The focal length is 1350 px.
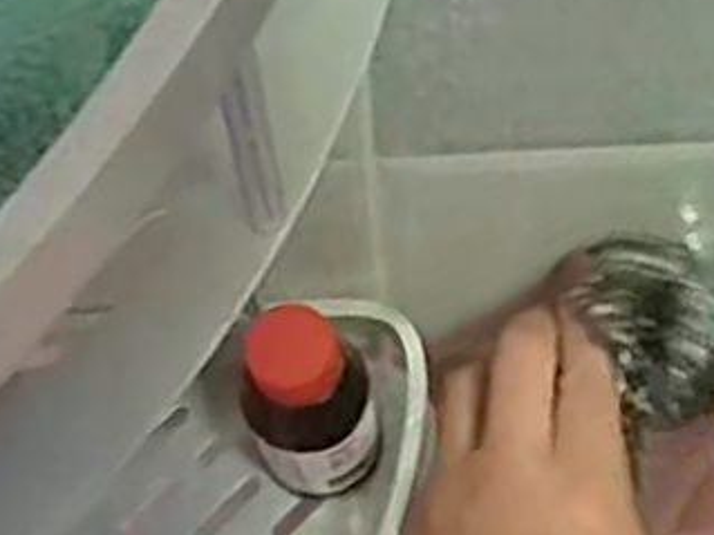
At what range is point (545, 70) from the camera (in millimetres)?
352

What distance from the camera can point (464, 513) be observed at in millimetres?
408

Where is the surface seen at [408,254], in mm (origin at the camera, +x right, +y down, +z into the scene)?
(18, -5, 465)

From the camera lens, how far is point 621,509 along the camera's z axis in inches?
15.54

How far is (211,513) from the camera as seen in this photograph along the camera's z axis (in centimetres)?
49.6

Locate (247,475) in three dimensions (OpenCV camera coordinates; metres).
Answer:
(-0.040, 0.076, 0.501)

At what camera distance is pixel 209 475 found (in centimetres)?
50.5

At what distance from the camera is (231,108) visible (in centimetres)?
18.9

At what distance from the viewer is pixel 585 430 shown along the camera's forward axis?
40.8 cm

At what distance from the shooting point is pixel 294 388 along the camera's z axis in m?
0.417

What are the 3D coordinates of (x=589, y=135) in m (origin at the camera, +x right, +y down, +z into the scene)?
(0.066, -0.037, 0.380)

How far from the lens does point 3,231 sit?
0.446 ft
